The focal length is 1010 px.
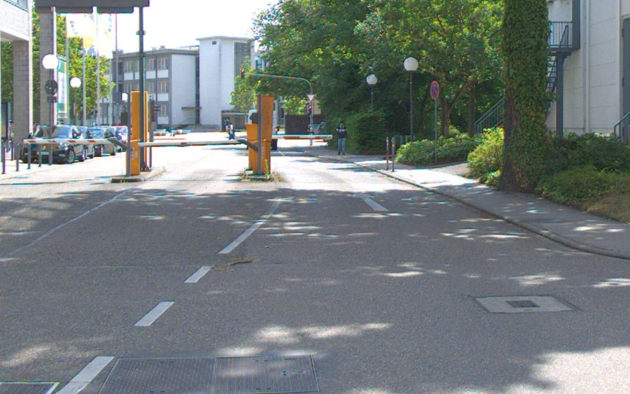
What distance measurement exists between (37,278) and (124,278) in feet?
2.69

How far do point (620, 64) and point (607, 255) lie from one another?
2492 centimetres

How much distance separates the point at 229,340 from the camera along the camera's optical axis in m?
7.20

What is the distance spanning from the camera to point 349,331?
24.5ft

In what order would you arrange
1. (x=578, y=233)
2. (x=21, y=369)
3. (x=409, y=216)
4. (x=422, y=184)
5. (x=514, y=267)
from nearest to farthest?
(x=21, y=369)
(x=514, y=267)
(x=578, y=233)
(x=409, y=216)
(x=422, y=184)

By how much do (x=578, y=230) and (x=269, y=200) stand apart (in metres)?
6.93

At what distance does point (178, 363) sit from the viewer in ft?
21.8

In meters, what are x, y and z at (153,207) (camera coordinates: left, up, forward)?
(2.75, -0.16, 17.73)

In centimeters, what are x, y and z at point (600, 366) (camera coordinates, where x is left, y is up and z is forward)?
(-180, -102, 634)

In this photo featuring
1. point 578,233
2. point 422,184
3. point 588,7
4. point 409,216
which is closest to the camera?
point 578,233

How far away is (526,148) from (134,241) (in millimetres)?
10140

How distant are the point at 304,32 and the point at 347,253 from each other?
192ft

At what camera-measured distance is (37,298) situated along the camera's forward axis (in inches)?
354

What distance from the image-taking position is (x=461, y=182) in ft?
76.7

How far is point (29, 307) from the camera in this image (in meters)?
8.59

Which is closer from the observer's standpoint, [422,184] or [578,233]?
[578,233]

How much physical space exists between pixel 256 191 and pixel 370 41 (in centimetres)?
3244

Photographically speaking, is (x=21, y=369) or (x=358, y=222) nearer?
(x=21, y=369)

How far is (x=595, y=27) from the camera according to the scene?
3756 centimetres

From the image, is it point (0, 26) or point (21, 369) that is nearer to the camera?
point (21, 369)

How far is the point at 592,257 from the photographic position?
37.0ft

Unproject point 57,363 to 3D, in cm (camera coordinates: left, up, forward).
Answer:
(162, -100, 668)

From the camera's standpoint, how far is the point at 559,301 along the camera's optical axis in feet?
28.1
